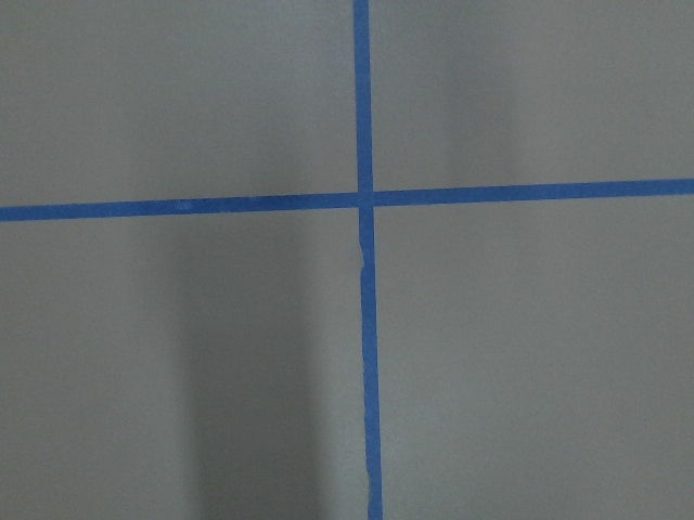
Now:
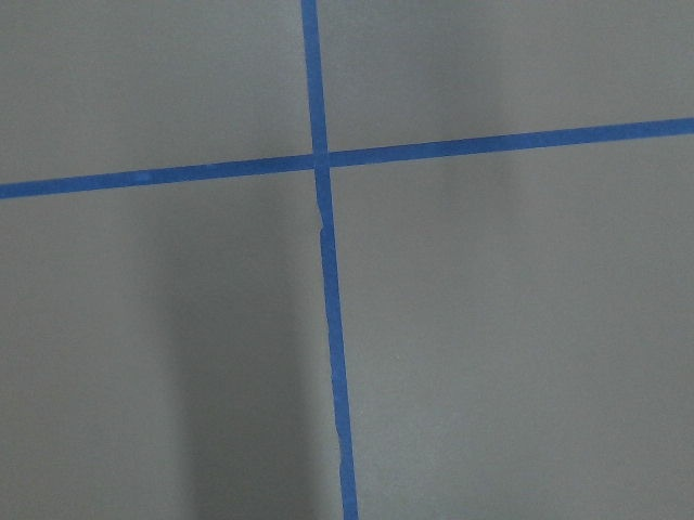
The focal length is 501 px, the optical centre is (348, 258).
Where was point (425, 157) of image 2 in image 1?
[469, 202]
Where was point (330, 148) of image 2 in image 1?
[375, 188]
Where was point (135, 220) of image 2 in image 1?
[175, 247]
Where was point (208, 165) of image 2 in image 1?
[252, 197]
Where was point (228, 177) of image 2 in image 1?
[271, 210]
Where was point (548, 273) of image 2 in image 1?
[584, 323]
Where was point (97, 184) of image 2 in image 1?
[139, 210]
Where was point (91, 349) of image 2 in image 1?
[125, 373]
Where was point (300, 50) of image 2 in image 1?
[351, 88]
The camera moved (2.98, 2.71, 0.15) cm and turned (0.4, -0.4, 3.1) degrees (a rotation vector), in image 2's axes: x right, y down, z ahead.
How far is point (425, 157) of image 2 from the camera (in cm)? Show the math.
Match in image 1: (469, 202)
Lens distortion: small
Without the rotation = (469, 202) rotated by (-0.4, 0.4, -3.1) degrees = (469, 199)
Disparity in x = 469 - 425 = 44 px
Pixels from centre = 469 - 348 = 121 px
Depth = (focal length * move right - pixels from centre * move ahead) / disparity = (501 * 2.98 - 121 * 0.15) / 44 = (1492.98 - 18.15) / 44 = 1474.83 / 44 = 33.5 cm
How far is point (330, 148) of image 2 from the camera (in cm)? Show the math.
Match in image 1: (375, 188)
Lens distortion: small
Without the rotation = (375, 188) rotated by (-0.4, 0.4, -3.1) degrees = (375, 190)
Disparity in x = 375 - 330 = 45 px
Pixels from centre = 375 - 348 = 27 px
Depth = (focal length * move right - pixels from centre * move ahead) / disparity = (501 * 2.98 - 27 * 0.15) / 45 = (1492.98 - 4.05) / 45 = 1488.93 / 45 = 33.1 cm
